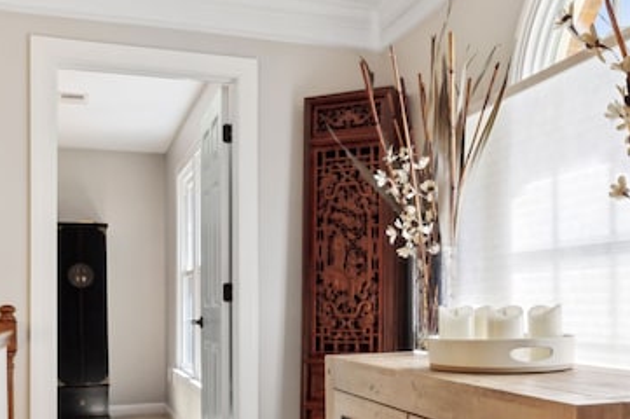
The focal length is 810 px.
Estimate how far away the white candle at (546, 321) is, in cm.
210.0
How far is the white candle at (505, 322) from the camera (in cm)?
203.3
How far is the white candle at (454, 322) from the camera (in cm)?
216.0
